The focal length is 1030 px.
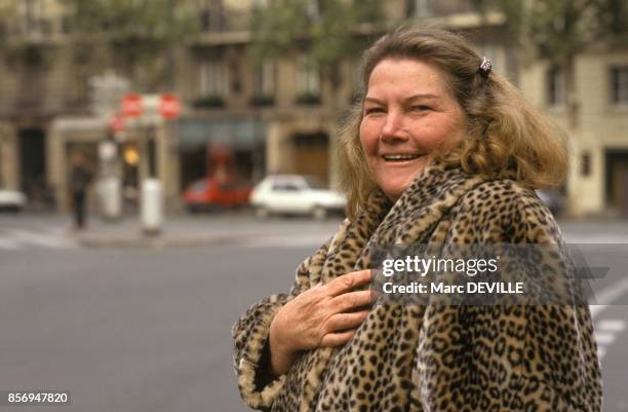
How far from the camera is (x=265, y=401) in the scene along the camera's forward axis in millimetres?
2521

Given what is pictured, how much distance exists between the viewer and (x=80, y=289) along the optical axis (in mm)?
12727

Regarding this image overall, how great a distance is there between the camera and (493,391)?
1.85 metres

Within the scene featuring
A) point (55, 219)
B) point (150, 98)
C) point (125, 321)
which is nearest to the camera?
point (125, 321)

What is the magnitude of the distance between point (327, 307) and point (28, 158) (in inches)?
1865

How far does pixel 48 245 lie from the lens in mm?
21406

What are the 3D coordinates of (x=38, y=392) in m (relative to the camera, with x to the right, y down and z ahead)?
(-1.58, 1.07, 5.92)

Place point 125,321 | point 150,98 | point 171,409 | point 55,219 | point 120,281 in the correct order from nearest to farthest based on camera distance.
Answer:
point 171,409 < point 125,321 < point 120,281 < point 150,98 < point 55,219

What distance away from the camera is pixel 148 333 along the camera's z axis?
9.05 meters

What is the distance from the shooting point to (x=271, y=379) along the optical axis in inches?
102

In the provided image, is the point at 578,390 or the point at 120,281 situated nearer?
the point at 578,390

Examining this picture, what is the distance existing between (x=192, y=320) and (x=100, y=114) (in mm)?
17646

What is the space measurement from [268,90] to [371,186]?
41.5 m

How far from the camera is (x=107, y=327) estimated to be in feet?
30.9

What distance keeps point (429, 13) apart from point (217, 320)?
32625 millimetres

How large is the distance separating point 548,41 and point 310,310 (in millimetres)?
32597

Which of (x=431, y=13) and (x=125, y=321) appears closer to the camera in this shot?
(x=125, y=321)

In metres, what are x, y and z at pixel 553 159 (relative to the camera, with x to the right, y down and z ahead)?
(0.49, -0.09, 2.12)

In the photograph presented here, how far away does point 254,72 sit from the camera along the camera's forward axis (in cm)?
4381

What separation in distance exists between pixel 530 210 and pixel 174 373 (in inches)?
222

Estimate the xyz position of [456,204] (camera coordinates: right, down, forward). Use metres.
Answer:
(0.28, 0.00, 2.02)

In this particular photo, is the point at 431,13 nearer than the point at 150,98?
No

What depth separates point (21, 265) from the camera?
53.9 feet
